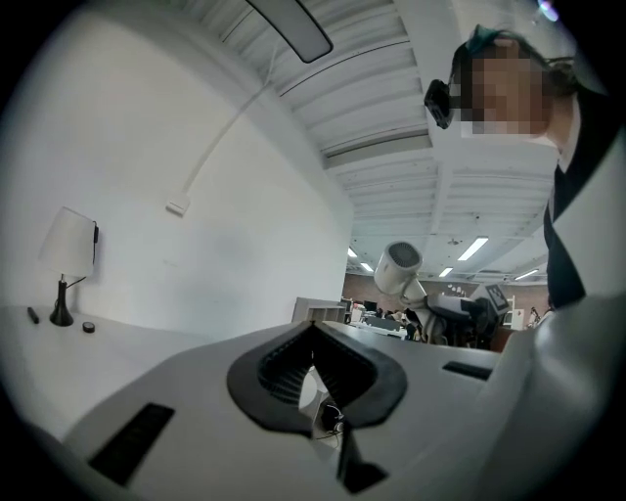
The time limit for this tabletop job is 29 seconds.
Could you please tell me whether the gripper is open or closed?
The gripper looks closed, with its finger tips meeting.
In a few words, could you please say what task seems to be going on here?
Gripper work at a tabletop
depth of pixel (x=282, y=255)
Reply in plain English.
The estimated depth of pixel (x=282, y=255) from the camera is 108.1 centimeters.
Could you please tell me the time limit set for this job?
The time limit for this job is 29 seconds.
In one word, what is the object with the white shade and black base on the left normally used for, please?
Lighting
Which is nearer to the camera, would you say: the spot located at (x=396, y=269) or pixel (x=386, y=310)? Reply in plain English.
Measured from the camera, the closer of the spot located at (x=396, y=269) and pixel (x=386, y=310) is the spot located at (x=396, y=269).
